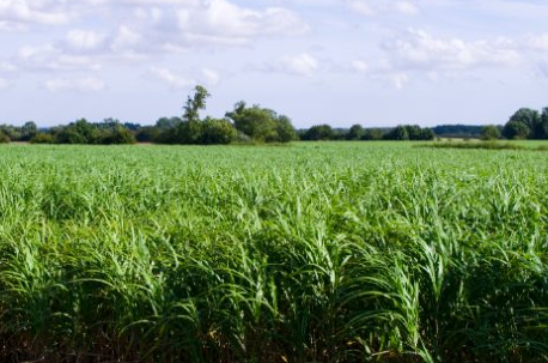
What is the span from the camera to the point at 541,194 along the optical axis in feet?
31.5

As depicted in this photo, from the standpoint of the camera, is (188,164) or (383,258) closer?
(383,258)

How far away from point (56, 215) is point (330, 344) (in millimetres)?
7057

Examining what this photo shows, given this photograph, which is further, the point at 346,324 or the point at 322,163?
the point at 322,163

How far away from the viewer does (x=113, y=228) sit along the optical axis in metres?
8.27

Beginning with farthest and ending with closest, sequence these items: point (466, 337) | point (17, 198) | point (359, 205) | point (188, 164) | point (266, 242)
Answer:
point (188, 164), point (17, 198), point (359, 205), point (266, 242), point (466, 337)

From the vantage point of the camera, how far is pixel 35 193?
12.4 m

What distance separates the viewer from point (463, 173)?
1456 cm

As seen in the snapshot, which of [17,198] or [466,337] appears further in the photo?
[17,198]

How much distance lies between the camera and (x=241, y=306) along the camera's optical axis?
5778mm

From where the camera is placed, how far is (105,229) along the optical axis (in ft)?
26.5

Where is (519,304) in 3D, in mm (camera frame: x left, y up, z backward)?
(-1589, -801, -5280)

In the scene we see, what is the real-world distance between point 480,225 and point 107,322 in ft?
11.8

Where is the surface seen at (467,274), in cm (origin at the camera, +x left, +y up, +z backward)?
(-130, -63, -548)

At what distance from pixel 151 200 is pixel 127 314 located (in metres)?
6.08

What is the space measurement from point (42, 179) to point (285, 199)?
6632 mm

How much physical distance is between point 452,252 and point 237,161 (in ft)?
70.7

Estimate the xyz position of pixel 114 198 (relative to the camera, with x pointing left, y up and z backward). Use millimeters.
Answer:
(2382, -251, -11660)

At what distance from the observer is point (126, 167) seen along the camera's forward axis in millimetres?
19876

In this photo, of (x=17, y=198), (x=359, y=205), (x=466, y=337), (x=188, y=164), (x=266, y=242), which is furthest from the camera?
(x=188, y=164)

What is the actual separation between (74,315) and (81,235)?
60.6 inches

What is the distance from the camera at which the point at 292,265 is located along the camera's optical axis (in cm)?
606

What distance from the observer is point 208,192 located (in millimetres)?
11889
